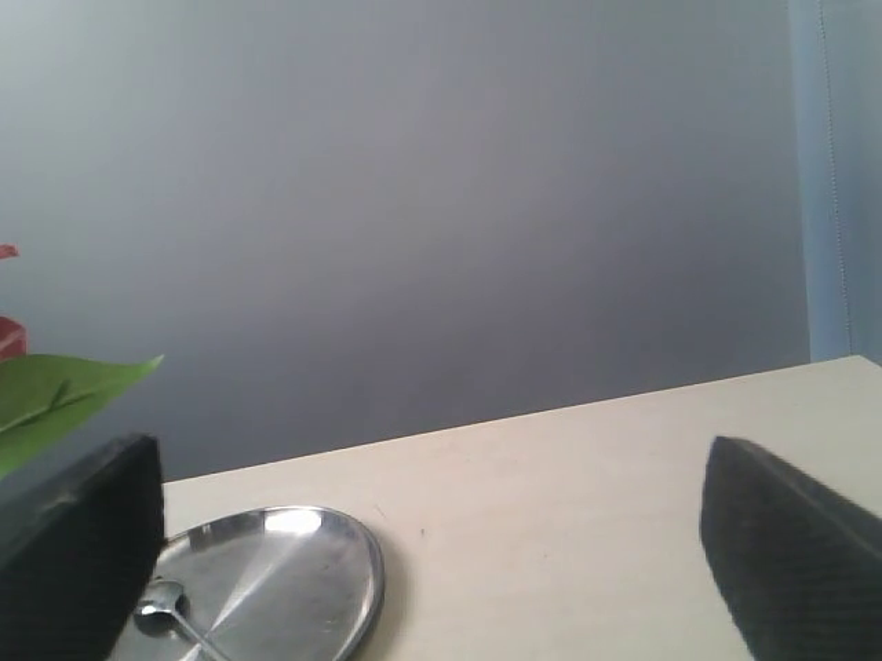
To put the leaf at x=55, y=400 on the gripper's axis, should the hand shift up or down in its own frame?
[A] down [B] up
[A] down
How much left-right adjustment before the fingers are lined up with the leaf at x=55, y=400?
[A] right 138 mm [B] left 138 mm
[B] left 138 mm
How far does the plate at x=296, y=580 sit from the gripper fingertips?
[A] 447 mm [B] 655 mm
[A] 447 mm
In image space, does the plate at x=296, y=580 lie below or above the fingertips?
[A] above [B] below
[B] below
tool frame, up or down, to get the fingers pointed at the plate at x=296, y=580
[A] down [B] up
[A] down
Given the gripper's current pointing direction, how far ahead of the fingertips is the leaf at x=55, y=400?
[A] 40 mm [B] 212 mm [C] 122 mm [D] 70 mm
[C] 122 mm
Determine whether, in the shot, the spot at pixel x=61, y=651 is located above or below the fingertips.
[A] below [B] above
[A] below
